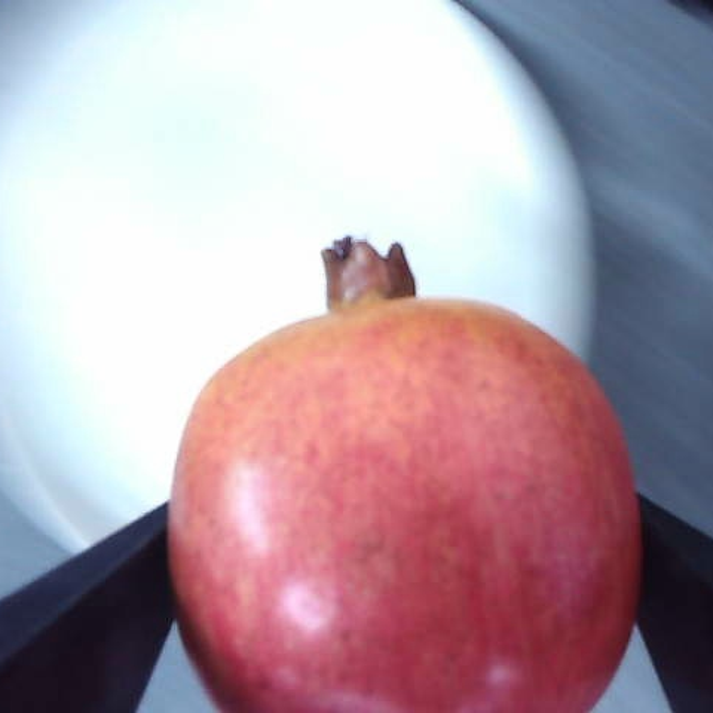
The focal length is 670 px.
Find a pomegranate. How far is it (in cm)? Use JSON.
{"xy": [406, 505], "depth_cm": 8.3}
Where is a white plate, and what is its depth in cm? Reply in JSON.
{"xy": [187, 147], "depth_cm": 23.5}
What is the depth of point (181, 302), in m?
0.234
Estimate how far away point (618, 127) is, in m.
0.202
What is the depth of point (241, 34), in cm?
22.1
